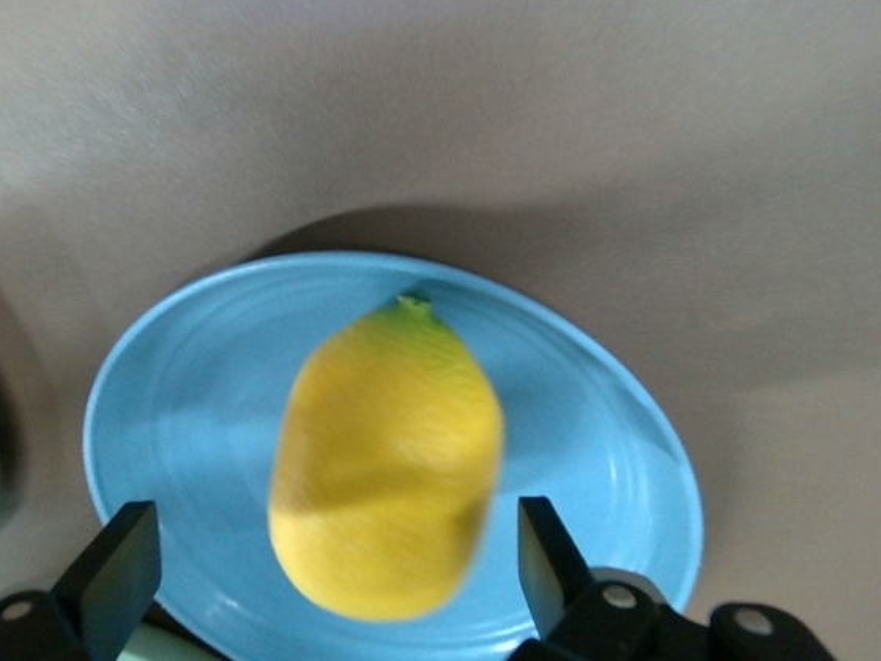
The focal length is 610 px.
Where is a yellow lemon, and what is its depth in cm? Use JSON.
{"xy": [386, 456], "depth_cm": 15.2}
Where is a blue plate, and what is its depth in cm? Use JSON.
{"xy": [170, 407], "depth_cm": 21.9}
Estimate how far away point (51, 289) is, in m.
0.23
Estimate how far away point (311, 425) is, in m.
0.16
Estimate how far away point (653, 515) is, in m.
0.19
